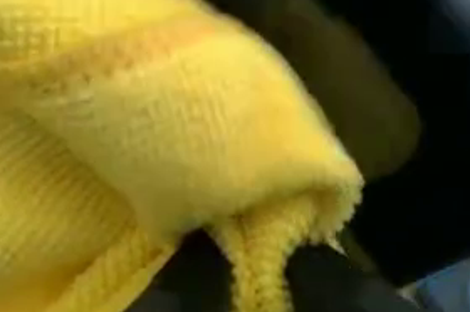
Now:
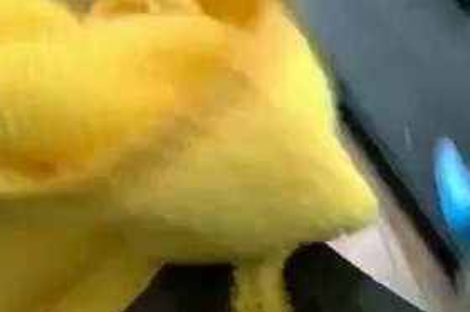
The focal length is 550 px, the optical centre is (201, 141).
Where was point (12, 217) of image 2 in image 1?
moved
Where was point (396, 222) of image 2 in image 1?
out of view
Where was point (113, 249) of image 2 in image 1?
moved
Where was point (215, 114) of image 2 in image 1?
moved
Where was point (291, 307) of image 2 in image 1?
on the gripper
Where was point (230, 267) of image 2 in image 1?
on the gripper
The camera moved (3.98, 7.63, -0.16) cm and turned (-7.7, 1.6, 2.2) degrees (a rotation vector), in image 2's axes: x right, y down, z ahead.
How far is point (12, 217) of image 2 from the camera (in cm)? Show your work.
Same point in image 1: it moved, so can't triangulate
Depth by eye ≈ 8.7 cm
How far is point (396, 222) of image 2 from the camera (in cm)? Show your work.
Same point in image 1: out of view, so can't triangulate
Depth by eye ≈ 46.2 cm
